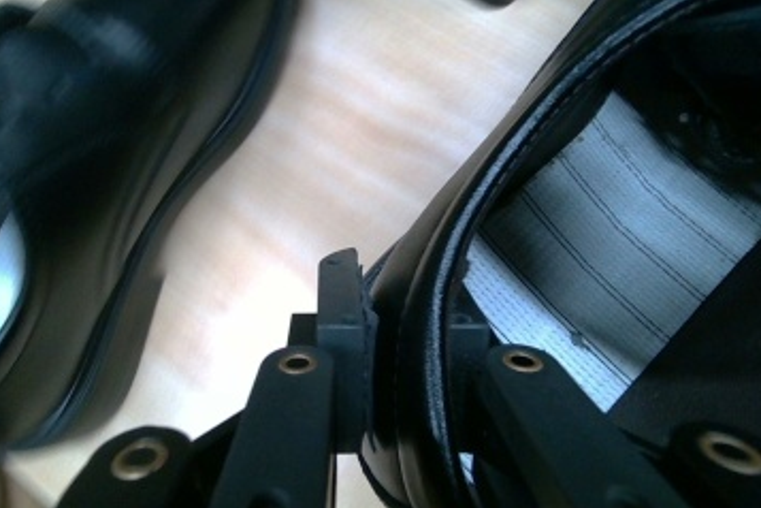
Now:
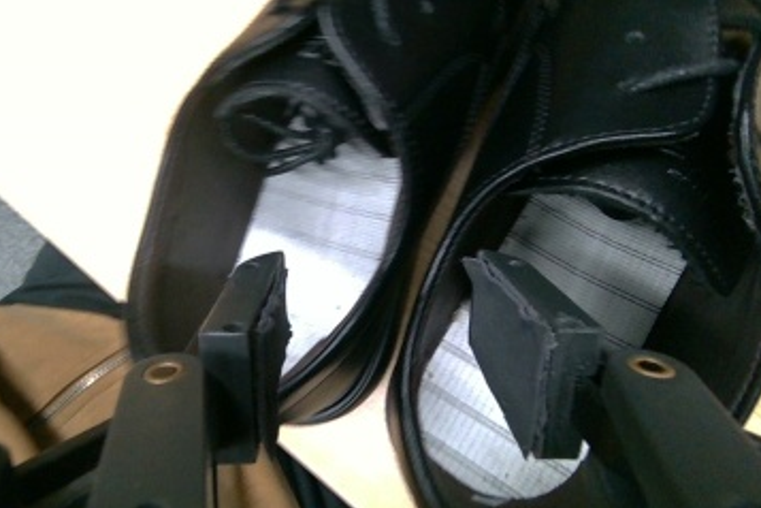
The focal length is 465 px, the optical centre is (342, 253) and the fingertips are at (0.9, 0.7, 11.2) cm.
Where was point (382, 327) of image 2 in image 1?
[74, 346]
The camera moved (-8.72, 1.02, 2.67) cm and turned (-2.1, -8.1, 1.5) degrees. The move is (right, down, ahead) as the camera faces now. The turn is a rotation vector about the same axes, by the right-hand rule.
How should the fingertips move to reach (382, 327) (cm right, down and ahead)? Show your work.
Same point in image 1: (74, 346)
Lens distortion: small
Without the rotation = (74, 346) rotated by (2.1, 8.1, -1.5) degrees = (159, 328)
Parallax in x = 159 − 382 = -223 px
Pixels from centre = 159 − 342 = -183 px
Depth = (focal length × move right − pixels from centre × move ahead) ÷ parallax = (465 × (-8.72) − (-183) × 2.67) ÷ (-223) = (-4054.8 − (-488.61)) ÷ (-223) = -3566.19 ÷ (-223) = 16.0 cm
Right of the camera = (x − centre x) × depth ÷ focal length = (382 − 342) × 16.0 ÷ 465 = 1.4 cm
Down from the camera = (y − centre y) × depth ÷ focal length = (327 − 253) × 16.0 ÷ 465 = 2.5 cm
From the fingertips = (right, down, depth) − fingertips = (1.4, 2.5, 16.0) − (0.9, 0.7, 11.2) = (0.5, 1.8, 4.8) cm
Between the fingers? no
